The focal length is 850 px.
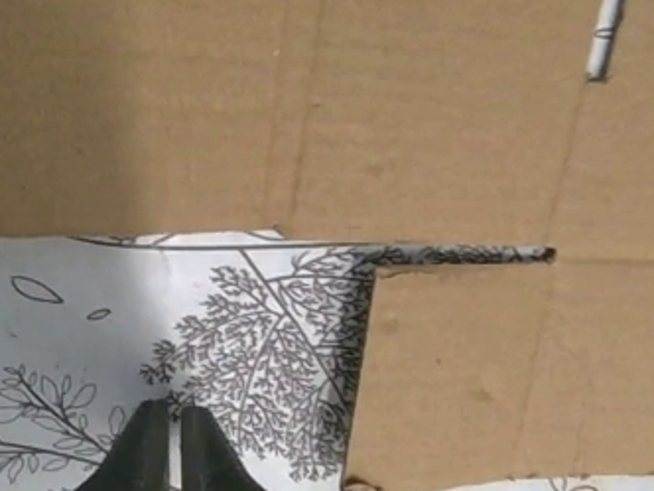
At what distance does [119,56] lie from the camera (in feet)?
0.402

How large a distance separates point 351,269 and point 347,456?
3.5cm

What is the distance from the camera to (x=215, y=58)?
129 mm

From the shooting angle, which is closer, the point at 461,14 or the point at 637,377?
the point at 461,14

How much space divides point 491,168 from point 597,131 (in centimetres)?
2.1

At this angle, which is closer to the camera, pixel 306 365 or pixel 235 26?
pixel 235 26

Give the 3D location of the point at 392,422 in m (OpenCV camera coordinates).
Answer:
(0.012, 0.033, 0.158)

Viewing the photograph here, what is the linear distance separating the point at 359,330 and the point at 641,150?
60mm

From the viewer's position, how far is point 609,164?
16.3 centimetres

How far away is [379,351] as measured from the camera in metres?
0.154

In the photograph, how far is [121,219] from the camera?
0.130m

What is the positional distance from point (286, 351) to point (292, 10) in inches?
2.31

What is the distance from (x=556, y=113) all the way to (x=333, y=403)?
64 mm

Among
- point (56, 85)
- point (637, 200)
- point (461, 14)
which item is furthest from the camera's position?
point (637, 200)

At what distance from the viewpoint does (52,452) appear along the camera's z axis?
0.142 m

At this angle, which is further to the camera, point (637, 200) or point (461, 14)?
point (637, 200)

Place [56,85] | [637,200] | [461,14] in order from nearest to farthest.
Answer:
[56,85], [461,14], [637,200]

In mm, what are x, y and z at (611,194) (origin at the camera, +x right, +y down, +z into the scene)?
(51, -9, 165)

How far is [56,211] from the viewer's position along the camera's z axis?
126 mm

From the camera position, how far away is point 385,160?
0.146m

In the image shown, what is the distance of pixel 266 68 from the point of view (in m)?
0.133

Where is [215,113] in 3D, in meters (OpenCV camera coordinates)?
(-0.018, -0.020, 0.131)

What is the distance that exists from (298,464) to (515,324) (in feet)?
0.159
